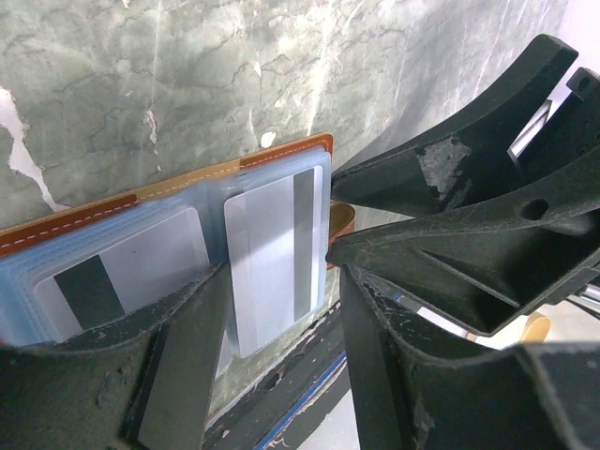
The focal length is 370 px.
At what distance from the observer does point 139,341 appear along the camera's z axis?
72 mm

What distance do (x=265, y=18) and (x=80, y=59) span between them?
0.226ft

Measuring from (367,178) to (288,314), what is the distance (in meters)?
0.081

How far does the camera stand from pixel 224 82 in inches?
5.23

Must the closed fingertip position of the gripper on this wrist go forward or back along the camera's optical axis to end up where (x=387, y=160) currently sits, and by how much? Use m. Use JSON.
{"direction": "forward", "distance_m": 0.032}

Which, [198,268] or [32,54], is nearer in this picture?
[32,54]

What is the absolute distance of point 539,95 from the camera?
15.6 cm

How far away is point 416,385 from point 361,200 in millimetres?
152

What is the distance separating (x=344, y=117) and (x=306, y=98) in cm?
3.3

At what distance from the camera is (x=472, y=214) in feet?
0.454

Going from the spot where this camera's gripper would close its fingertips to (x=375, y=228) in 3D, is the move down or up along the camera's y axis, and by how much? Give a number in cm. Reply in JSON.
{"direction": "up", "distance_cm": 1.8}

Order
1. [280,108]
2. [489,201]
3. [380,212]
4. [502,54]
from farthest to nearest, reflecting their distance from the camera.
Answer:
[502,54] > [380,212] > [280,108] > [489,201]

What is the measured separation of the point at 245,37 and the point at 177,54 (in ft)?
0.094

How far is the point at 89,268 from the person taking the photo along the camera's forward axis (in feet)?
0.352

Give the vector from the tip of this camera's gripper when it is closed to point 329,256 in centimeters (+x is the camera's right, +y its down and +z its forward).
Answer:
(1.2, -0.6, 1.6)

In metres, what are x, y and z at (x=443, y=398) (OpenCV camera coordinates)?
(0.019, 0.022, 0.048)

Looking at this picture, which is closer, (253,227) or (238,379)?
(253,227)

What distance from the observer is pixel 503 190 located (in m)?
0.183

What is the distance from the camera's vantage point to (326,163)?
16.9 centimetres

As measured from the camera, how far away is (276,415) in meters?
0.248

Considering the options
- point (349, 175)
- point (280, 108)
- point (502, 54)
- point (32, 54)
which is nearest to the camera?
point (32, 54)

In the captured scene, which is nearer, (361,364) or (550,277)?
(361,364)

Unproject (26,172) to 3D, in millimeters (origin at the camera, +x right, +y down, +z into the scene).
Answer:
(-73, -15, 98)

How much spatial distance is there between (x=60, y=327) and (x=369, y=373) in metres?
0.089

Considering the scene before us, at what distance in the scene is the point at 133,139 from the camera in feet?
0.379

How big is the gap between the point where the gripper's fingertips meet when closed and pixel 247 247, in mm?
25

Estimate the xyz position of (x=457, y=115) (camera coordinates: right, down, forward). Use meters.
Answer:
(0.077, -0.054, 0.176)
